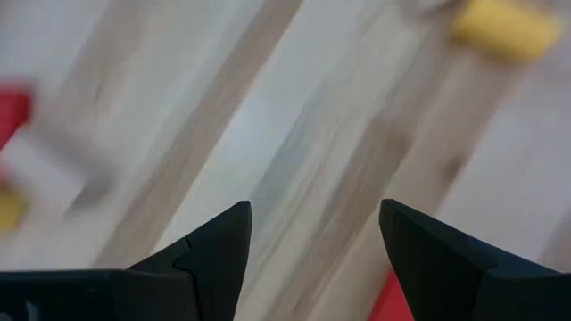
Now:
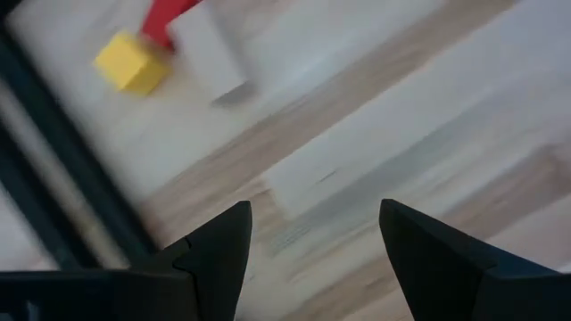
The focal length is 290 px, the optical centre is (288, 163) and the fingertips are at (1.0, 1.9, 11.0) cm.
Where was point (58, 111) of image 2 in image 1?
out of view
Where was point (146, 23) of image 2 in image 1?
out of view
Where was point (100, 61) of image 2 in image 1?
out of view
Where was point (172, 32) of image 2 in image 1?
[4, 165]
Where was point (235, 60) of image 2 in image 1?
[71, 167]
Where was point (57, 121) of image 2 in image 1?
out of view
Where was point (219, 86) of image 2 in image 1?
[65, 196]
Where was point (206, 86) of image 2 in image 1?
[54, 200]
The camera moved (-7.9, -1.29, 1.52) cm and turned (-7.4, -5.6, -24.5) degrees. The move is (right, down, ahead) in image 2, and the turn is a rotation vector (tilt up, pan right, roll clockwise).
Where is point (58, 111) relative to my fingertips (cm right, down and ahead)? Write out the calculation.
Match in image 1: out of view, so can't triangulate
Estimated depth ≈ 23.2 cm
Right of the camera ≈ -18.7 cm
Down from the camera ≈ -4.2 cm
From the fingertips = (right, down, depth) - fingertips = (-18.7, -4.2, 23.2) - (1.0, 1.9, 11.0) = (-19.7, -6.1, 12.2) cm
Is that point where the fingertips would close? no
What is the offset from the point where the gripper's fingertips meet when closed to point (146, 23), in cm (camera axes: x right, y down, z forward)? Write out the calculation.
Match in image 1: out of view, so can't triangulate
Estimated depth ≈ 21.2 cm
Right of the camera ≈ -10.5 cm
Down from the camera ≈ -10.4 cm
From the fingertips = (right, down, depth) - fingertips = (-10.5, -10.4, 21.2) - (1.0, 1.9, 11.0) = (-11.5, -12.3, 10.2) cm
Is that point where the fingertips would close? no
